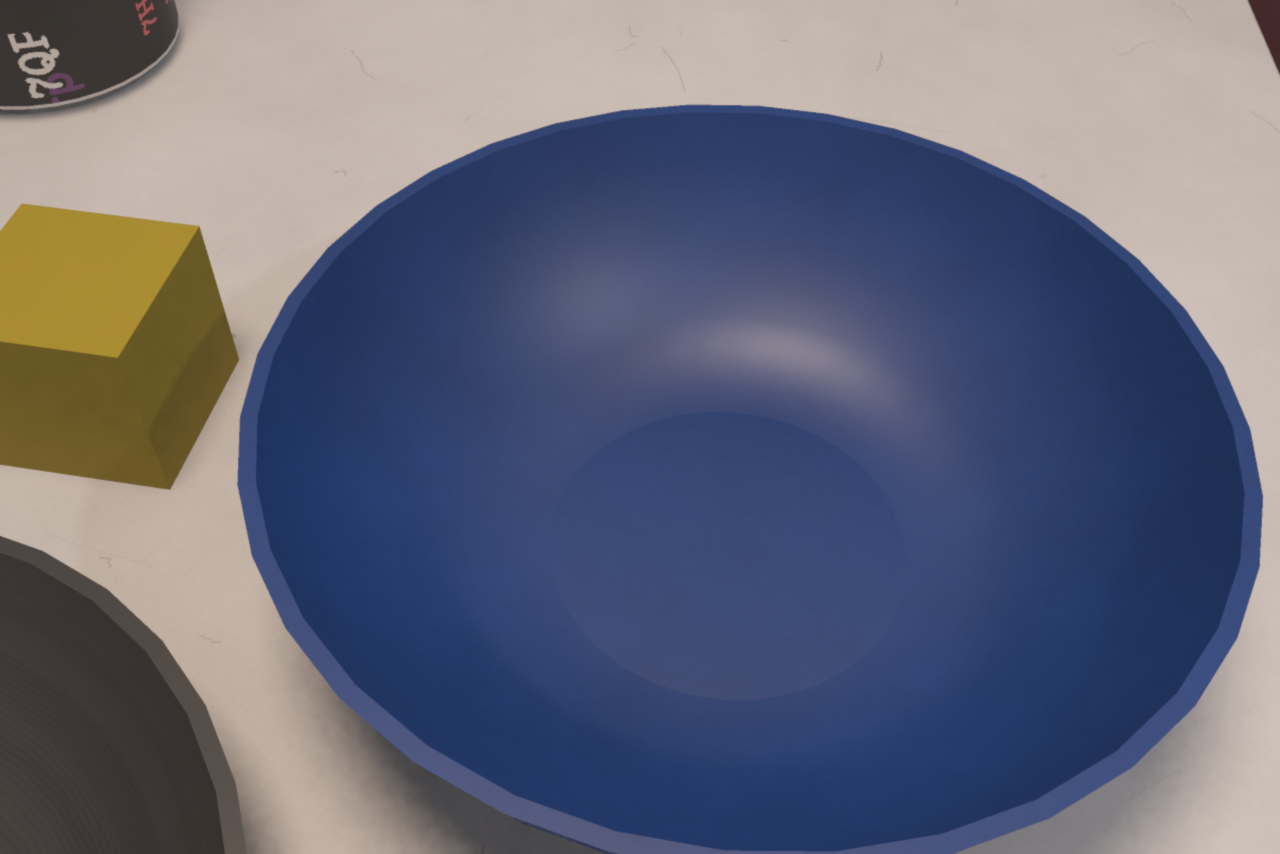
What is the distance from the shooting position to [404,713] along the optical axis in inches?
7.91

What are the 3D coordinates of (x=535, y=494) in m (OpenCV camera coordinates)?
(-0.022, 0.014, 0.270)

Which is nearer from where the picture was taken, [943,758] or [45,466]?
[943,758]

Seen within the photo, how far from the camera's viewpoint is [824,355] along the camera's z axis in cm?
29.3

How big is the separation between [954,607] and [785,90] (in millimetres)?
185

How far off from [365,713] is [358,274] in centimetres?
10.3

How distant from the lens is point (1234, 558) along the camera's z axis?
0.209 m

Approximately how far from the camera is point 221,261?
32.4 centimetres

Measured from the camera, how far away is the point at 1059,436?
26.2cm

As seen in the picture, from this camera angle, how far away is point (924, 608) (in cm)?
25.3

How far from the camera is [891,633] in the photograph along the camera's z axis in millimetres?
250

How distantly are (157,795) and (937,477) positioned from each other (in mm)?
163

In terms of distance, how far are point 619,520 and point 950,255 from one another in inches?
3.67

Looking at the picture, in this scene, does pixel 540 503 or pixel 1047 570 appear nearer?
pixel 1047 570

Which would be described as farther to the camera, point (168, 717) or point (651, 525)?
point (651, 525)

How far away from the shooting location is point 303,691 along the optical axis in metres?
0.243

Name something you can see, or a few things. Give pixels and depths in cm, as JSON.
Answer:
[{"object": "bowl", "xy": [749, 486], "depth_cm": 27.4}]

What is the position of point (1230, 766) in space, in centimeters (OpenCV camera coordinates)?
(10.8, 6.2, 23.7)
